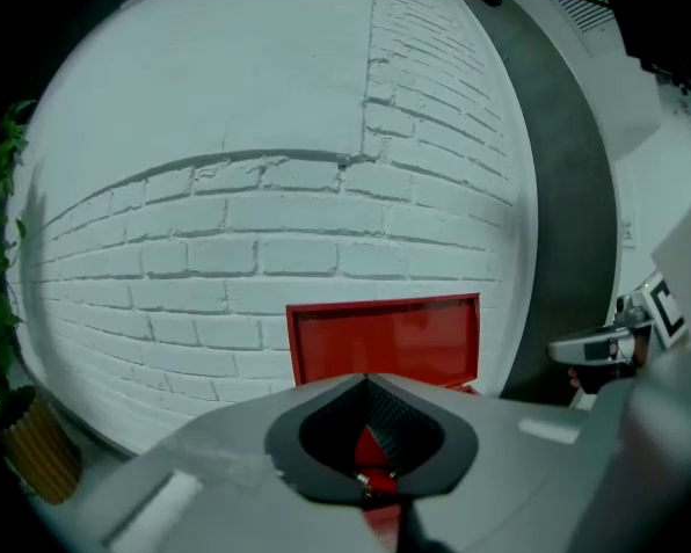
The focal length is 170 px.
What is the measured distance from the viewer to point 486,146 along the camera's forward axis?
0.880 ft

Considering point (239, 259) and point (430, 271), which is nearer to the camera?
point (239, 259)

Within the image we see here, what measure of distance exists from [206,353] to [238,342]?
0.234ft

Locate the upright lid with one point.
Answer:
[383, 341]

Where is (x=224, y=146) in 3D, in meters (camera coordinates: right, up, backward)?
(-0.188, 0.199, -0.206)

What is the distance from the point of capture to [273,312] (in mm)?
259

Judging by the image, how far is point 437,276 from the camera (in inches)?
11.42

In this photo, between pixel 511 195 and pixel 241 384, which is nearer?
pixel 241 384

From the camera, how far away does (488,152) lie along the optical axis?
0.889 feet

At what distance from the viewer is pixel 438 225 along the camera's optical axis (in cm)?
27.6

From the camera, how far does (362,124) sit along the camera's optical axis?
0.23 meters

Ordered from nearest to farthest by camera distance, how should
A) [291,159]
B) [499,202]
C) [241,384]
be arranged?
[291,159] < [241,384] < [499,202]

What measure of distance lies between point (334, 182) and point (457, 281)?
0.28m

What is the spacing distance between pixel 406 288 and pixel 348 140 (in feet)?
0.84

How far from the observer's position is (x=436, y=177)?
0.867 ft

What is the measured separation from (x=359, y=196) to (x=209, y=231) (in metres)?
0.23

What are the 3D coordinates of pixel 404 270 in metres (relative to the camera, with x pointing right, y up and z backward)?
(0.097, 0.010, -0.279)

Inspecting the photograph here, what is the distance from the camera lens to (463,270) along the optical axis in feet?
0.97
